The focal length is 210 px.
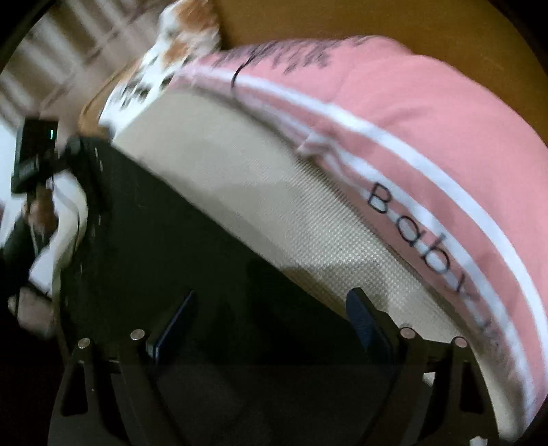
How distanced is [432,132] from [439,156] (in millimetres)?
14

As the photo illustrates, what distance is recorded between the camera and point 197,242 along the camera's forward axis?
17.9cm

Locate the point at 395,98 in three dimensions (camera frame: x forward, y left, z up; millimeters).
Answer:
(84, -68, 74)

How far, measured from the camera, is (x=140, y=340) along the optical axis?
2.59 inches

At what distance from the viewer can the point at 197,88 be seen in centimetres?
32.7

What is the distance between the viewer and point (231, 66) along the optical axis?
19.7 centimetres

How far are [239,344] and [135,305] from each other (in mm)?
117

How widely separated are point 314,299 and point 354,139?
0.11m

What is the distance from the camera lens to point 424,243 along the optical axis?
9.6cm

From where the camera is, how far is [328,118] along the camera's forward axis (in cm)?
11.4

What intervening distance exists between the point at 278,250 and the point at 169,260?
101 mm

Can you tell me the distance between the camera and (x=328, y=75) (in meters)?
0.11

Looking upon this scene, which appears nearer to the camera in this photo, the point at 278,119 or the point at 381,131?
the point at 381,131

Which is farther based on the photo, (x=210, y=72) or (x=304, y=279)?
(x=210, y=72)

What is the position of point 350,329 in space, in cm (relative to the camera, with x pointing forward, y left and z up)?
(12.7, -5.3, -6.6)

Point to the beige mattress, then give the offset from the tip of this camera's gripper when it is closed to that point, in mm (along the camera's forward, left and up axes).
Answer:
[274,205], offset (55, -1, 60)

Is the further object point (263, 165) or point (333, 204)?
point (263, 165)

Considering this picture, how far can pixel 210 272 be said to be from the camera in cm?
16.8

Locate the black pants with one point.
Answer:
(164,247)
